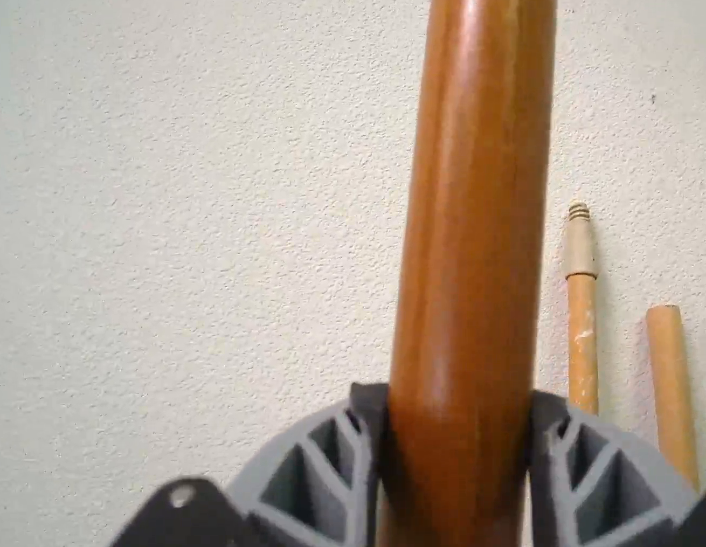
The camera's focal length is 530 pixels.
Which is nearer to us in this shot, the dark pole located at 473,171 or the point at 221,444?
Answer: the dark pole located at 473,171
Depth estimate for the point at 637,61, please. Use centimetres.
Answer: approximately 47.3 cm
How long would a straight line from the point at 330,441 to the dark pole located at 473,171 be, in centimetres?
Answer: approximately 6.3 cm
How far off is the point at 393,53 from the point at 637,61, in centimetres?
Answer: approximately 24.8 cm
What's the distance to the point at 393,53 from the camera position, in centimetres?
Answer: approximately 49.0 cm
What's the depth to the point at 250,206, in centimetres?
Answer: approximately 48.2 cm
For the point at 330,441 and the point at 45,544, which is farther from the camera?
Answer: the point at 45,544
